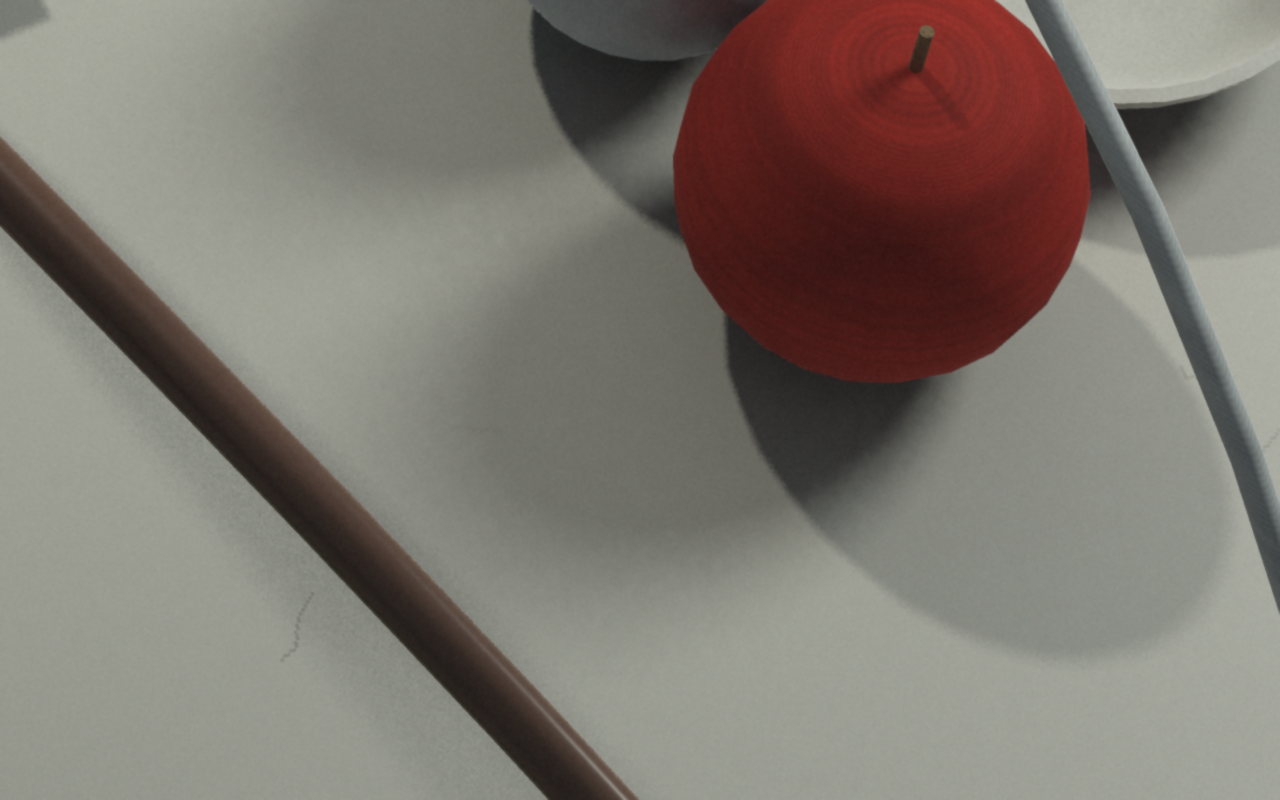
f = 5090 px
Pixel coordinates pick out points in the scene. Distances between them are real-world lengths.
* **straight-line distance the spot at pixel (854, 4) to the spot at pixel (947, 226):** 1.7 inches
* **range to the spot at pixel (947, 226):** 33.1 inches
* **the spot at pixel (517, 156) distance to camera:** 35.6 inches
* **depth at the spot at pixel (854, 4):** 33.6 inches
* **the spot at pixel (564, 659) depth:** 33.6 inches
